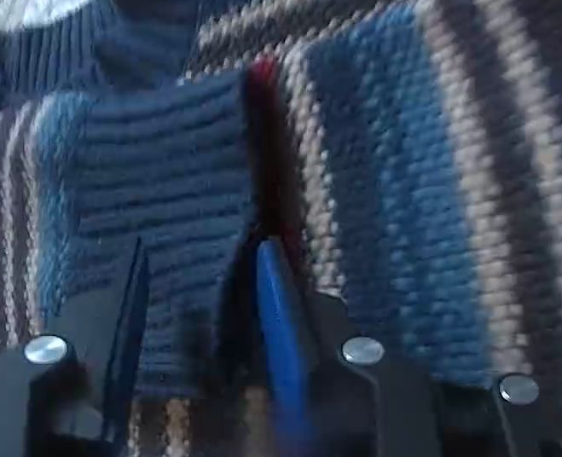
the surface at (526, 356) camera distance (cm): 10.1
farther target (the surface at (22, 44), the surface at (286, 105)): surface at (22, 44)
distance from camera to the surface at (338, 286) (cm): 13.2
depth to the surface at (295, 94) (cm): 14.4
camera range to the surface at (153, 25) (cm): 18.3
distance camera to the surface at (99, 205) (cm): 16.5
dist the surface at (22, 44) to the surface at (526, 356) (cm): 26.2
